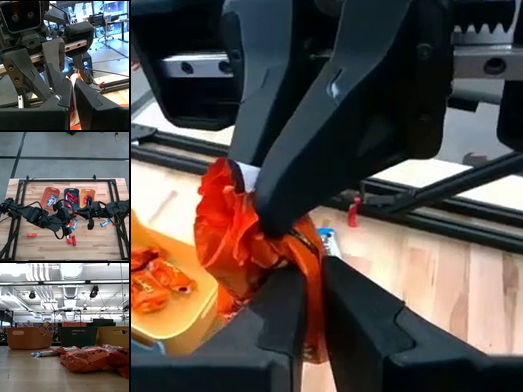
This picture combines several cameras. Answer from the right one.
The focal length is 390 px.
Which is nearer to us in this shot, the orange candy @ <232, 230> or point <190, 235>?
orange candy @ <232, 230>
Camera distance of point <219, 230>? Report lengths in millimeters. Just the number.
95
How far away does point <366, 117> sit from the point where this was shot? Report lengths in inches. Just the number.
4.7
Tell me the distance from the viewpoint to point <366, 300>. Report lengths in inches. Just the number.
3.1
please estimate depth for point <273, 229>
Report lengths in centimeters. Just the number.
9.4
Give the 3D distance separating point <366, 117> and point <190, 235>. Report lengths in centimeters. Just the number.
51.9
